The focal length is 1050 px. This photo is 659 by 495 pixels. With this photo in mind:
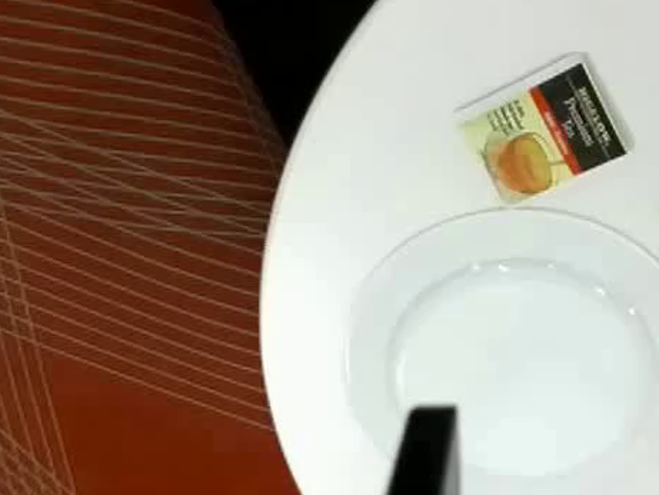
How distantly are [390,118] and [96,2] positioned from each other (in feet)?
1.233

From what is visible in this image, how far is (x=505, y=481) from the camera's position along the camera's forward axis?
22.44 inches

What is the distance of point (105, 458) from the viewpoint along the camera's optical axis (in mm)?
984

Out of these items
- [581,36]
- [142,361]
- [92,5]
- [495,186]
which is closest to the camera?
[581,36]

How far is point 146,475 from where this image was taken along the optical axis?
0.985 metres

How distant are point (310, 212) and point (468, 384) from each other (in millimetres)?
122

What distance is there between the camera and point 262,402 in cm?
92.6

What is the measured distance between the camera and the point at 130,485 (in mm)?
994

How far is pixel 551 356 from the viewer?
52.7cm

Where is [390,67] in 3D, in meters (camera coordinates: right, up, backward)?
(0.028, 0.079, -0.475)

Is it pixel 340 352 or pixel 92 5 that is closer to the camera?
pixel 340 352

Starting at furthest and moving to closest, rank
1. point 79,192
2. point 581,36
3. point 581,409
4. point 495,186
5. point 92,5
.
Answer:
point 79,192
point 92,5
point 581,409
point 495,186
point 581,36

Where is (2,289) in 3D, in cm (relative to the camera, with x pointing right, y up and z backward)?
(-25.7, -3.7, -91.6)

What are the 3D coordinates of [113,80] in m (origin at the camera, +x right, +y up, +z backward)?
(-0.150, 0.118, -0.817)

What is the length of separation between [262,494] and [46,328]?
0.235 meters

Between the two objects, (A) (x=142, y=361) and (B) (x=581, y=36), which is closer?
(B) (x=581, y=36)

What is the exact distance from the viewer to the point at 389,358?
0.542 m

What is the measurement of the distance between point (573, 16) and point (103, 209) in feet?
1.651

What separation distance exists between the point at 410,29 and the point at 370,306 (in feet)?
0.461

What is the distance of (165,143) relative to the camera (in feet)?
2.731

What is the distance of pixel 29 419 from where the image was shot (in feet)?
3.202

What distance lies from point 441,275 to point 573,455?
132 mm
